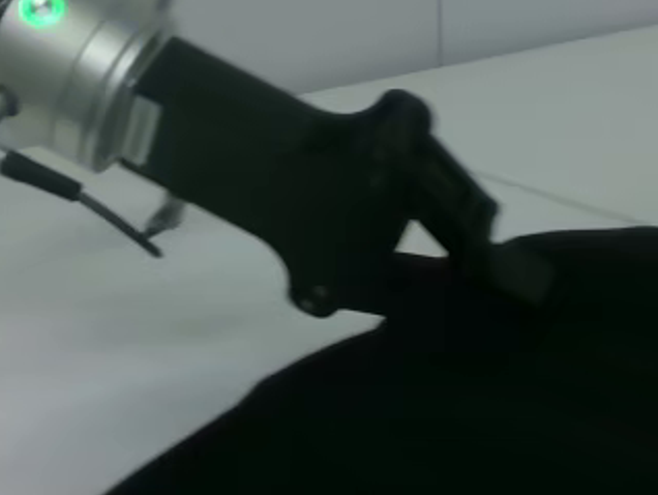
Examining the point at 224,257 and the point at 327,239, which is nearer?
the point at 327,239

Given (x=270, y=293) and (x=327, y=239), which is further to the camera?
(x=270, y=293)

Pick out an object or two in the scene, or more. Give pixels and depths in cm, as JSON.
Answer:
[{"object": "shirt", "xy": [603, 475], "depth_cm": 39.9}]

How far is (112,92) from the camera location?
1.295 feet

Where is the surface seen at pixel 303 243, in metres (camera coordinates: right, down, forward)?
(-0.008, -0.001, 0.399)

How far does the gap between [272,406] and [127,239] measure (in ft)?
0.761

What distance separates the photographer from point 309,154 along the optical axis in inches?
15.44

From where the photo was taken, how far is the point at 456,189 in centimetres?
41.0

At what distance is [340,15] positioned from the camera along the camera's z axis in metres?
0.969

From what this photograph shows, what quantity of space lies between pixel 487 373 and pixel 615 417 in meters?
0.048

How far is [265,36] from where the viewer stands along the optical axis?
3.074ft

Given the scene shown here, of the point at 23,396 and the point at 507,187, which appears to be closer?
the point at 23,396

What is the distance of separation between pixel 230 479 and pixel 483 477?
81 millimetres

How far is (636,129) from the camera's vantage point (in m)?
0.826

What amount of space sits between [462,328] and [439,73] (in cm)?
58.5

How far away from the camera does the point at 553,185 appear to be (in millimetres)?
713

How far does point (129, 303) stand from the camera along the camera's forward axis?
1.869ft

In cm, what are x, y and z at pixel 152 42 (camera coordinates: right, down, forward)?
(-5.7, -6.7, 40.3)
